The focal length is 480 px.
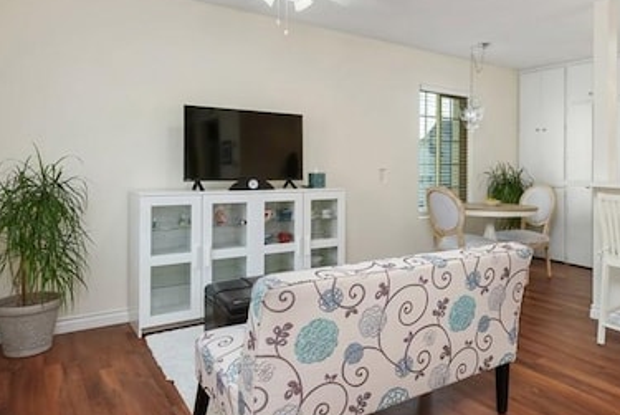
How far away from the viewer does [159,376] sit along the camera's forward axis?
3.01m

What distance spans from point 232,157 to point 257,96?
26.4 inches

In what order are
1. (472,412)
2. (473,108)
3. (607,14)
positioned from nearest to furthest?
(472,412), (607,14), (473,108)

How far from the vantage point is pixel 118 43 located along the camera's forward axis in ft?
12.2

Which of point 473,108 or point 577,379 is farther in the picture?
point 473,108

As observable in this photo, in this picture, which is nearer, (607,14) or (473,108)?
(607,14)

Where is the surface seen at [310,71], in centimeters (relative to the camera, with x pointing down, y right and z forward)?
(-130, 2, 453)

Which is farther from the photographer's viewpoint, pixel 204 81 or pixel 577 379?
pixel 204 81

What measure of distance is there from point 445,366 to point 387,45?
12.5 feet

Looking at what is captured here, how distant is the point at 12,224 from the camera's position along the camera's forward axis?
10.4 ft

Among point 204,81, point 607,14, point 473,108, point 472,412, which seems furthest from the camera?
point 473,108

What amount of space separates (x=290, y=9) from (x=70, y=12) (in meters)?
1.61

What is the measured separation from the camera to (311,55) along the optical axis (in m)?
4.52

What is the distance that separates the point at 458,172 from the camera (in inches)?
226

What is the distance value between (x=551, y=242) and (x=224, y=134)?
4115mm

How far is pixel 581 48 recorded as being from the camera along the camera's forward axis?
4.71m

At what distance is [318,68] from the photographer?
4570 millimetres

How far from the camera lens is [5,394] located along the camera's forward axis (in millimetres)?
2900

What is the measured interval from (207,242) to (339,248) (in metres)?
1.15

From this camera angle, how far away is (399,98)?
5.11m

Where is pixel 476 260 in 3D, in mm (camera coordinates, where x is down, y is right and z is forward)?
(225, 720, 2001)

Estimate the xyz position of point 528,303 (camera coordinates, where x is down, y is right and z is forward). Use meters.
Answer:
(0.84, 1.93, 4.08)

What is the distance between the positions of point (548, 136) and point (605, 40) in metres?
2.44
